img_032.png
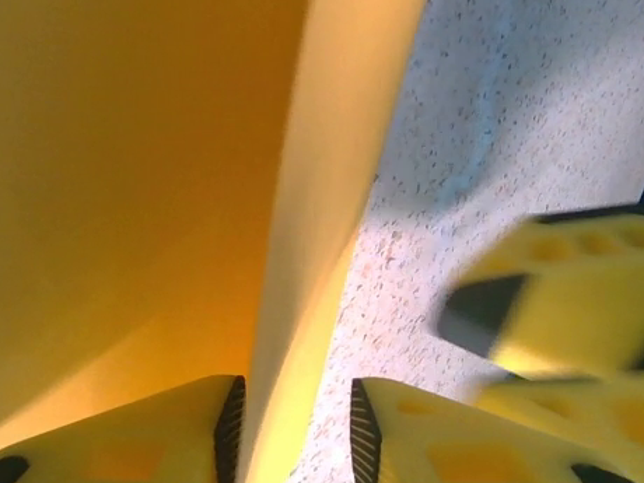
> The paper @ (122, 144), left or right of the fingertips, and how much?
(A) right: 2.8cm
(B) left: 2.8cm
B
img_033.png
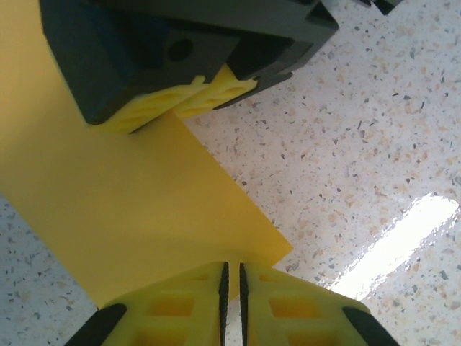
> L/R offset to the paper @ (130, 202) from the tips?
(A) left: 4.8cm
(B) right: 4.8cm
A
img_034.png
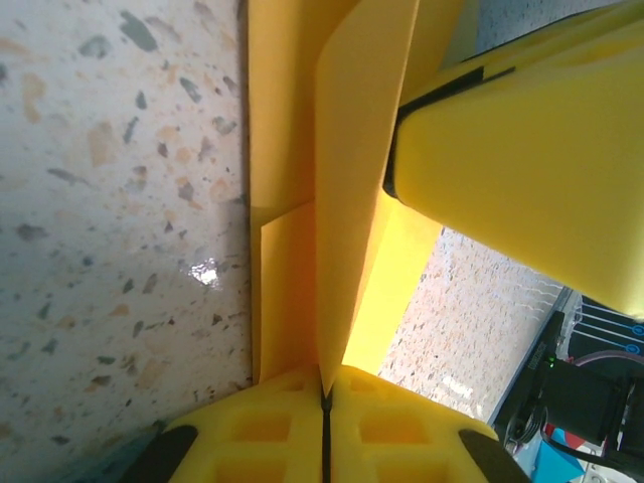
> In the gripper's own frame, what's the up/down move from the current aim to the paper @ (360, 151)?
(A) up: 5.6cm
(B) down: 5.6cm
A
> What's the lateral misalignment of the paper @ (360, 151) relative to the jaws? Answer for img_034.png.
Right: 0.5cm
